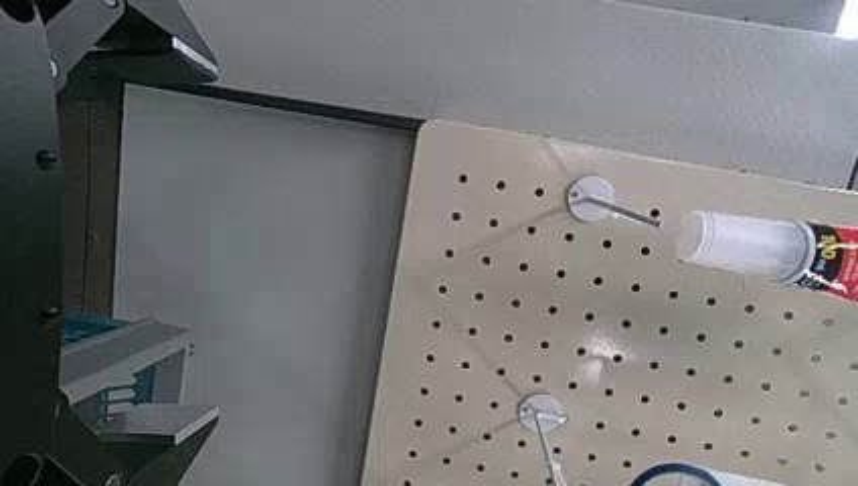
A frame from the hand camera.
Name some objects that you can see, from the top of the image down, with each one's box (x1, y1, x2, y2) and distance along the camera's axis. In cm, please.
1. beige pegboard: [362, 122, 858, 486]; 34.2 cm
2. white pegboard hook: [567, 176, 662, 229]; 32.4 cm

